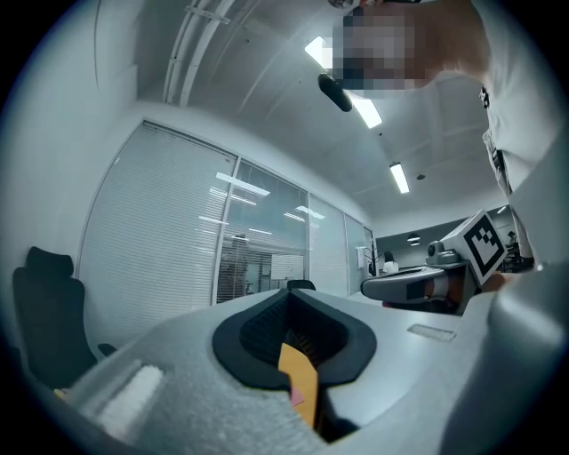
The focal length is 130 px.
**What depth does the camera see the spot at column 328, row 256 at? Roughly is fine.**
Roughly 199 cm

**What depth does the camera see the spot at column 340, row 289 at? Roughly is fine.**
Roughly 203 cm

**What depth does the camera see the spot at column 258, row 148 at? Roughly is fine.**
Roughly 155 cm

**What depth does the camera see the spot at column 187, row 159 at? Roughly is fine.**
Roughly 98 cm

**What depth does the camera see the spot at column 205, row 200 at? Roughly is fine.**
Roughly 104 cm

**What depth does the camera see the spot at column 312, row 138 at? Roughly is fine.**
Roughly 223 cm

